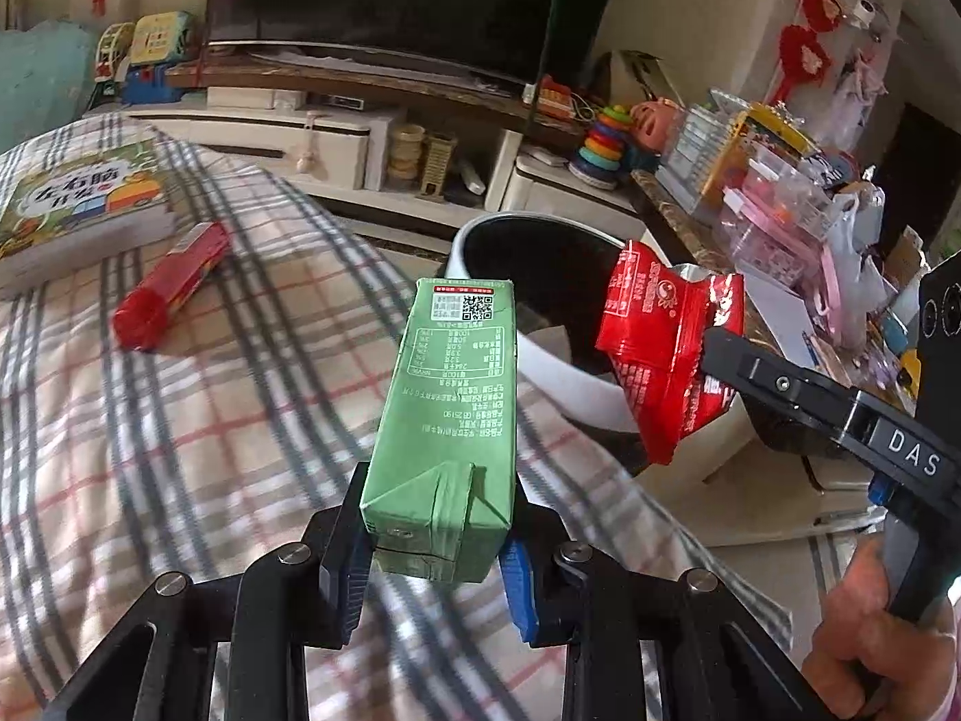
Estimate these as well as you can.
<question>For the checked cloth at 195,433 to reach the green carton at 438,485, which depth direction relative to the camera is needed: farther or closer?
1) closer
2) farther</question>
<answer>1</answer>
<question>Imagine someone sliding the checked cloth at 195,433 over to the green carton at 438,485. Right or left, in the image?
1) right
2) left</question>
<answer>1</answer>
<question>width of the green carton at 438,485 more than 4.8 cm?
1) No
2) Yes</question>
<answer>1</answer>
